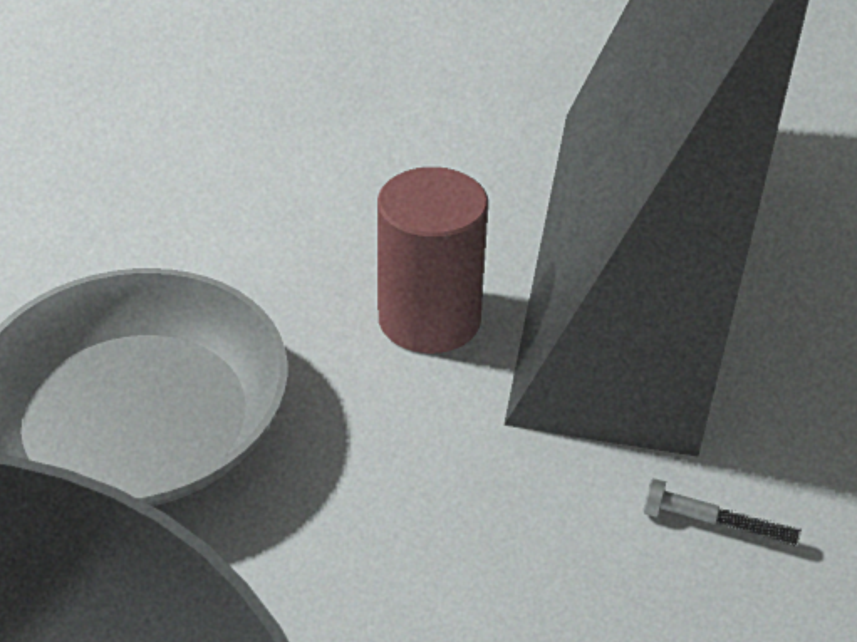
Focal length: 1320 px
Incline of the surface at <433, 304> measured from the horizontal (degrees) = 90 deg
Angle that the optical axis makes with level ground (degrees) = 44 deg
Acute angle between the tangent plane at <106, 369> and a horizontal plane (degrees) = 0 deg
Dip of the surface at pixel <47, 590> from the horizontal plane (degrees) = 59 deg
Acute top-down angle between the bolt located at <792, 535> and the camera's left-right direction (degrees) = 19 deg
